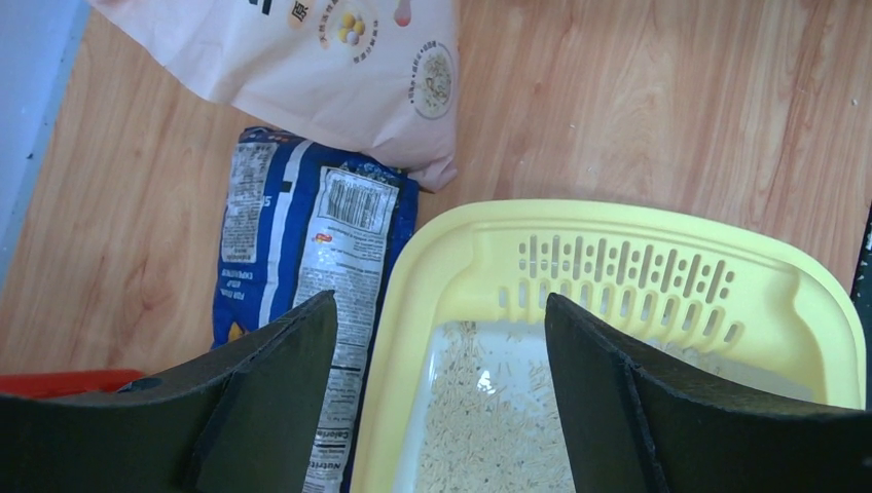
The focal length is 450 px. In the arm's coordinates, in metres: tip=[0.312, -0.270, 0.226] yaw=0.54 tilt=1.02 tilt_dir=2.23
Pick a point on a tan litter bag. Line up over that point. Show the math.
Tan litter bag: pixel (337, 67)
Going straight down, the gripper lands at: (477, 303)
Gap right in the picture ≈ -0.075 m
Gap up in the picture ≈ 0.132 m
Picture right, in the arm's axes = (cos(yaw), sin(yaw)) = (cos(0.54), sin(0.54)) = (0.858, 0.514)
Picture up, in the arm's axes = (-sin(yaw), cos(yaw)) = (-0.514, 0.858)
Move = gap right * picture right + gap up * picture up = -0.075 * (0.858, 0.514) + 0.132 * (-0.514, 0.858) = (-0.132, 0.075) m
Goal = tip + move = (0.312, -0.270) + (-0.132, 0.075) = (0.180, -0.195) m
Distance to move = sqrt((-0.132)^2 + 0.075^2) = 0.152 m
Already lined up (within 0.02 m)? 0.152 >= 0.02, so no
